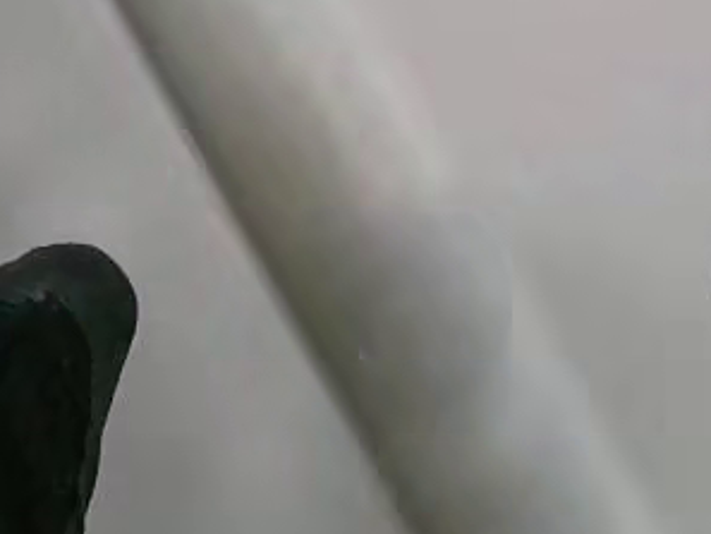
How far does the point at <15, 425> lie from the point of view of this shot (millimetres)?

About 75 mm

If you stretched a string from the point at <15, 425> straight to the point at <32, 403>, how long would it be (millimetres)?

About 3 mm

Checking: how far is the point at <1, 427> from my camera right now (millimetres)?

About 73 mm

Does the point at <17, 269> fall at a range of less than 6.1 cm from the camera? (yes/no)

No

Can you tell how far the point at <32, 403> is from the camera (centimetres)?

About 7.8 cm

